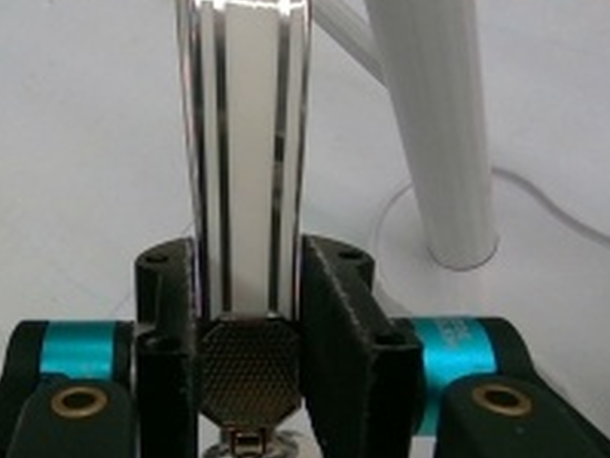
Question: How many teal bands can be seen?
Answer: Two teal bands

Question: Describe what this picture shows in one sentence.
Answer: A black gripper with teal bands holds a shiny silver object with a pale stripe down its middle, with a white pole standing on a light surface behind it.

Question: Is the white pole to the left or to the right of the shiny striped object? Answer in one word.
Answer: Right

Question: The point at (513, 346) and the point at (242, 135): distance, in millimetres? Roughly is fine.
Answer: approx 43 mm

